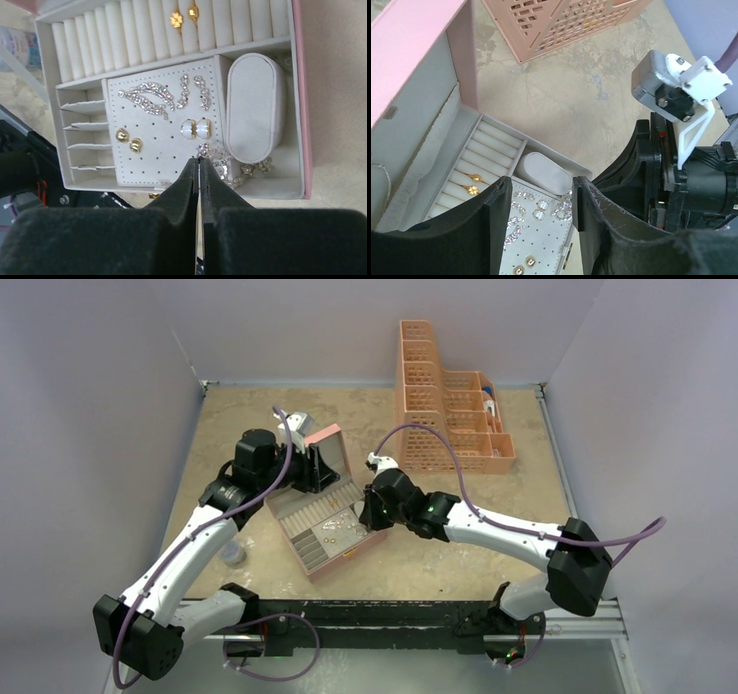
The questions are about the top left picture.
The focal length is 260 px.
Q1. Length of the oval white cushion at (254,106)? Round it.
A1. approx. 7 cm

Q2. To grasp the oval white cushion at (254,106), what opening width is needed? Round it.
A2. approx. 4 cm

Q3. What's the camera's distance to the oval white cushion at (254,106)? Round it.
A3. approx. 17 cm

